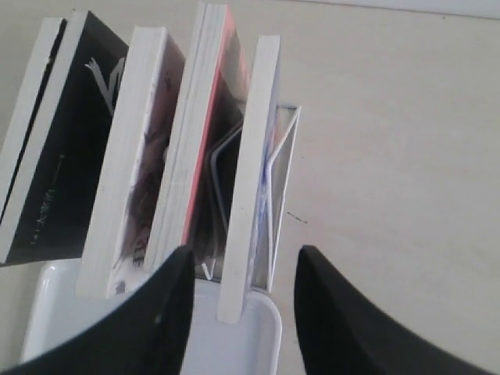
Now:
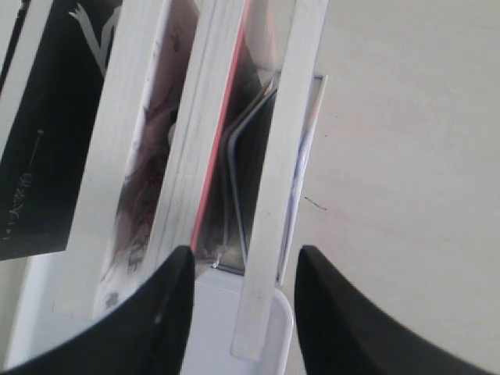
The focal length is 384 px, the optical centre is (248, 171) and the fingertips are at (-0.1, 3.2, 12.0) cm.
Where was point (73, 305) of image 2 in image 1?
[91, 289]
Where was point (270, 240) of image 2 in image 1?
[244, 229]
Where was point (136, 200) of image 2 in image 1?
[139, 206]
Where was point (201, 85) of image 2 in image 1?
[187, 114]
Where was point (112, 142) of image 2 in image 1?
[121, 159]
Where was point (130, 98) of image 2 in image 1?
[133, 126]
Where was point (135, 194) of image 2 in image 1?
[138, 202]
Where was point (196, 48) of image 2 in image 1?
[183, 87]
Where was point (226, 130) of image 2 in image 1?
[209, 150]
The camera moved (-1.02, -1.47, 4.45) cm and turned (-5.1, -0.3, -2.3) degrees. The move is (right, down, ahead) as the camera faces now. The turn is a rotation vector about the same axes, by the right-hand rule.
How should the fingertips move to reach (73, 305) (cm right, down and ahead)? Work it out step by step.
In image 1: (91, 289)
Lens distortion: small
With the camera's turn undone = (91, 289) rotated by (5.1, 0.3, 2.3) degrees = (93, 246)
Disparity in y = 246 - 305 = -59 px
Pixels from centre = 246 - 171 = 75 px
Depth = (focal length × move down - pixels from centre × move ahead) / disparity = (384 × (-1.47) - 75 × 4.45) / (-59) = (-564.48 - 333.75) / (-59) = -898.23 / (-59) = 15.2 cm
Right of the camera ≈ -6.8 cm
Down from the camera ≈ 5.2 cm
Offset = (right, down, depth) - fingertips = (-6.8, 5.2, 15.2) - (-0.1, 3.2, 12.0) = (-6.7, 2.0, 3.2) cm
Between the fingers? no
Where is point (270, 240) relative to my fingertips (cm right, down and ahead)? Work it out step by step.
In image 1: (244, 229)
Lens distortion: small
With the camera's turn undone = (244, 229) rotated by (5.1, 0.3, 2.3) degrees = (244, 194)
Disparity in y = 194 - 240 = -46 px
Pixels from centre = 194 - 171 = 23 px
Depth = (focal length × move down - pixels from centre × move ahead) / disparity = (384 × (-1.47) - 23 × 4.45) / (-46) = (-564.48 - 102.35) / (-46) = -666.83 / (-46) = 14.5 cm
Right of the camera = (x - centre x) × depth / focal length = (270 - 248) × 14.5 / 384 = 0.8 cm
Down from the camera = (y - centre y) × depth / focal length = (240 - 171) × 14.5 / 384 = 2.6 cm
Offset = (right, down, depth) - fingertips = (0.8, 2.6, 14.5) - (-0.1, 3.2, 12.0) = (0.9, -0.6, 2.5) cm
Between the fingers? no
